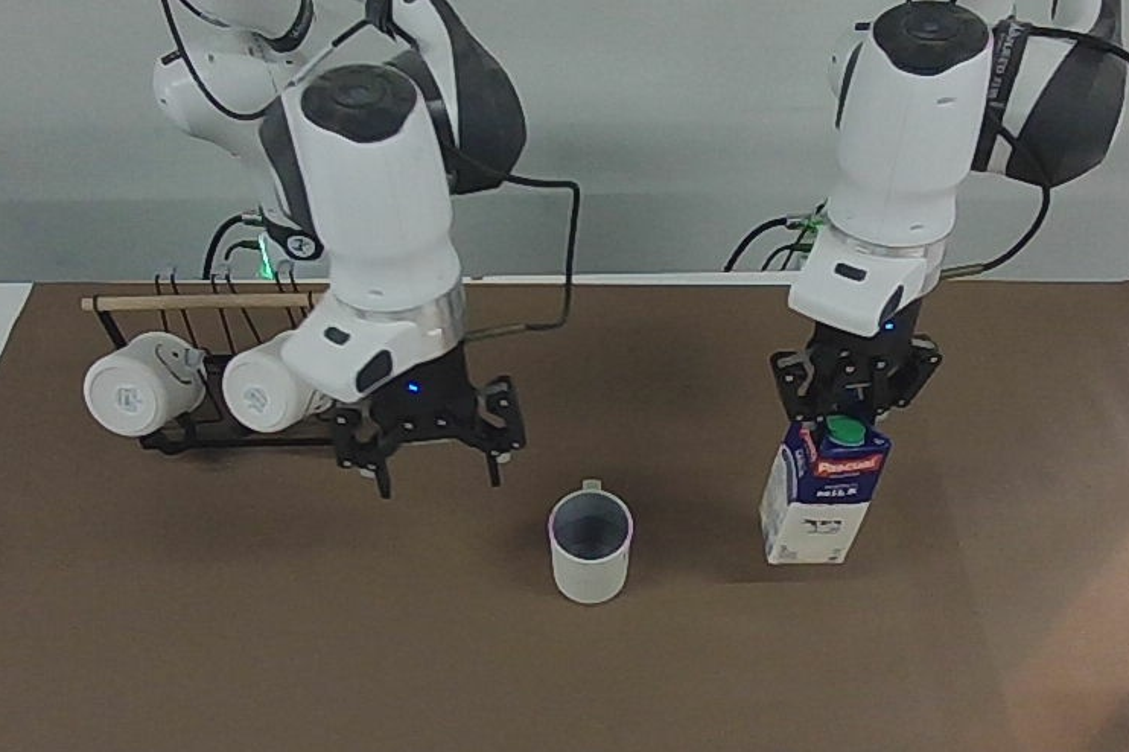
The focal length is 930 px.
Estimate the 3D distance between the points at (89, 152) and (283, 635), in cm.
129.0
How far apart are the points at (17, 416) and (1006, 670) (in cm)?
113.7
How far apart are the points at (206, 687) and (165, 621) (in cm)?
9.2
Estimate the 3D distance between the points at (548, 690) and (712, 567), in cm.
22.1
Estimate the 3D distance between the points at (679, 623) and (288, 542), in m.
0.427
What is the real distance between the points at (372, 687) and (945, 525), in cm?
63.4
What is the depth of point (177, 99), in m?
1.067
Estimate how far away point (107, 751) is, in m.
0.872
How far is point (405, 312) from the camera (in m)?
0.614
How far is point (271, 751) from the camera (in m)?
0.876
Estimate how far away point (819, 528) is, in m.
0.867
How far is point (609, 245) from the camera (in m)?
2.014
